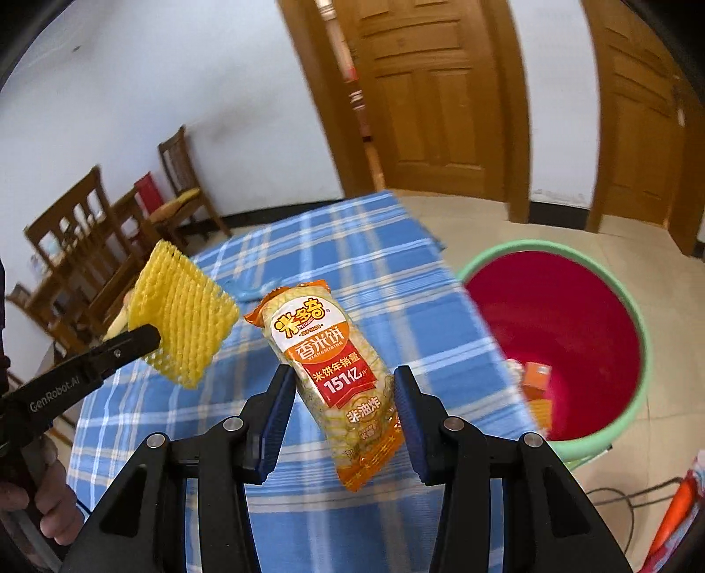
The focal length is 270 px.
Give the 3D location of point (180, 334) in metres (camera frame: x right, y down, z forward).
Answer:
(-0.111, 0.022, 0.157)

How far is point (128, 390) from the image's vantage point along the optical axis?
0.25 metres

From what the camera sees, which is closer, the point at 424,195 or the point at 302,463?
the point at 302,463

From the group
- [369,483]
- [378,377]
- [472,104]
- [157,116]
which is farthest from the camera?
[157,116]

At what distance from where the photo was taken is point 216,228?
2008mm

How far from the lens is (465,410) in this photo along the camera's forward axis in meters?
0.16

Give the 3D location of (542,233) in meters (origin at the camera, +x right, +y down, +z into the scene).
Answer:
(0.945, -0.330, 1.036)

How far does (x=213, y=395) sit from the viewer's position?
22.3 cm

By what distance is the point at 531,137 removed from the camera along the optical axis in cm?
80.5

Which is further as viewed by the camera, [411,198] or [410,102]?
[411,198]

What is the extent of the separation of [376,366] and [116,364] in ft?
0.50

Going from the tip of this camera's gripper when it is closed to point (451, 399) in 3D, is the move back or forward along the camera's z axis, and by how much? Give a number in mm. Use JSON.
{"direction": "forward", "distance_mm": 42}

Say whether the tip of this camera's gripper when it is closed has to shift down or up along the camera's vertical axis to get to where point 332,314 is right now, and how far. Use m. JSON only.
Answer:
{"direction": "up", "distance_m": 0.031}

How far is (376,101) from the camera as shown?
125.0cm

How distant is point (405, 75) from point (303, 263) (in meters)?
1.39

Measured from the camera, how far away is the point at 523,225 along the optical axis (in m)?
1.11

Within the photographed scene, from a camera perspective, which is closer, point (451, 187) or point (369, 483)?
point (369, 483)

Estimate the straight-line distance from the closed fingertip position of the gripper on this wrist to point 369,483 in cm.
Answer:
8.2

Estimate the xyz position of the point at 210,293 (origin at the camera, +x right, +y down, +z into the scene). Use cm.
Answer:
(-8.8, -0.5, 16.2)

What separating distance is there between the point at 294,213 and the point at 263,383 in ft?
5.22

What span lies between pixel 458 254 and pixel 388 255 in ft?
3.02

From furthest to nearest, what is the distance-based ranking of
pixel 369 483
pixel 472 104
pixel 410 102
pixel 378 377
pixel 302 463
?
pixel 410 102
pixel 472 104
pixel 302 463
pixel 369 483
pixel 378 377

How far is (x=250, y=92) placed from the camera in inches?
42.38

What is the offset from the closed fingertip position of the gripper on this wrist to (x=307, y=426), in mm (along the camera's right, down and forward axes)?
(-30, 55, 56)

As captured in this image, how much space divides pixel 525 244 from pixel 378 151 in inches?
59.52

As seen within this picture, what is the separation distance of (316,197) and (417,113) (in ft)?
2.53

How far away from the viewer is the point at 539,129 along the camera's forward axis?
0.76 m
